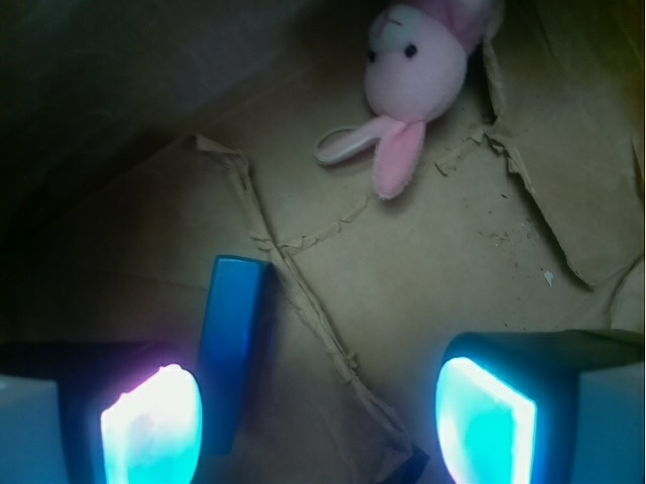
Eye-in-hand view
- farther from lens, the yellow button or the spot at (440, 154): No yellow button in this image.
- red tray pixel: Not in this picture.
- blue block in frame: Yes.
